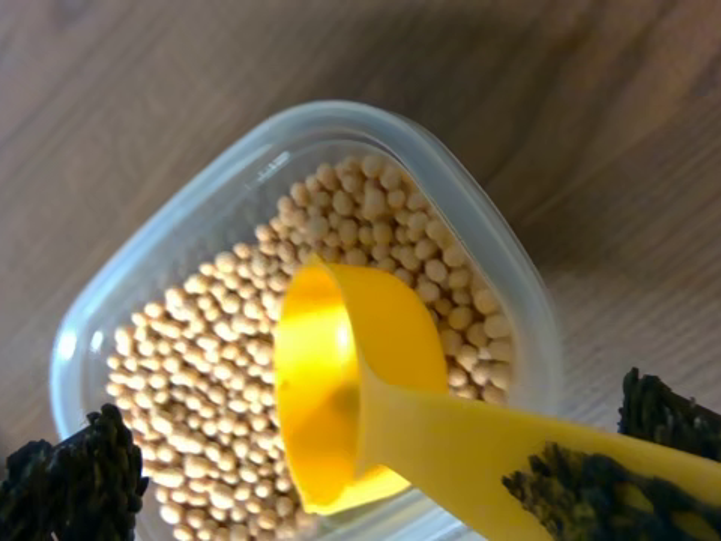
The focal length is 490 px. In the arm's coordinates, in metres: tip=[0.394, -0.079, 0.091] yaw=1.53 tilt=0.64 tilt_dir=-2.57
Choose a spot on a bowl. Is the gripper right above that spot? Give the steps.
Bowl: pixel (326, 129)
Going straight down, the gripper lands at: (379, 433)
Offset right in the image ≈ -0.022 m
Offset up in the image ≈ 0.076 m
Image right, in the arm's axes = (cos(yaw), sin(yaw)) = (cos(1.53), sin(1.53)) = (0.041, 0.999)
Image up, in the arm's axes = (-sin(yaw), cos(yaw)) = (-0.999, 0.041)
Move = offset right · image right + offset up · image up = -0.022 · (0.041, 0.999) + 0.076 · (-0.999, 0.041) = (-0.077, -0.019) m
Target = tip + move = (0.394, -0.079) + (-0.077, -0.019) = (0.317, -0.098) m
Distance to move = √((-0.077)² + (-0.019)²) = 0.079 m
Lined up (within 0.02 m)? 0.079 ≥ 0.02, so no
